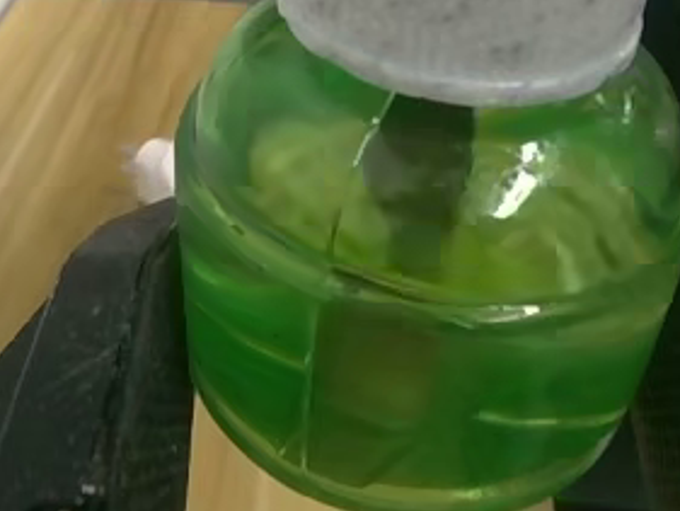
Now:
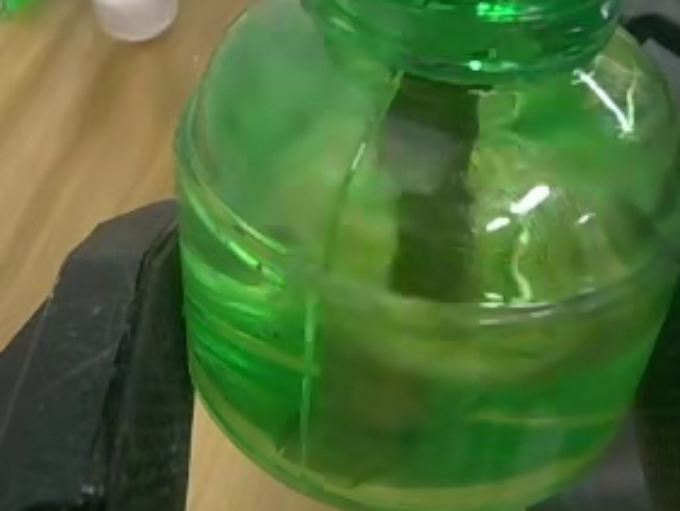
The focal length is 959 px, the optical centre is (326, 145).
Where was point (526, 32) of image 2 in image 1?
moved
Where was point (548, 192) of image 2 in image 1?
moved
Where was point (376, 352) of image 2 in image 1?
moved
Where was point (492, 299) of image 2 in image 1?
moved
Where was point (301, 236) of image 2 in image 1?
moved
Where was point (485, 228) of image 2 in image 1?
moved
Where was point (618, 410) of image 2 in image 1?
on the gripper
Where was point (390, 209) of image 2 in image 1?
moved
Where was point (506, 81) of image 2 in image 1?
moved
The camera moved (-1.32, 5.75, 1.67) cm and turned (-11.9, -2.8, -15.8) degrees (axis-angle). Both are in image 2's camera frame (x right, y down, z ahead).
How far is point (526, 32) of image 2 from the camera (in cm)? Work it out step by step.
Same point in image 1: it moved, so can't triangulate
Estimated depth ≈ 6.4 cm
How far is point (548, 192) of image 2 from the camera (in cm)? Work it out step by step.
Same point in image 1: it moved, so can't triangulate
Estimated depth ≈ 6.8 cm
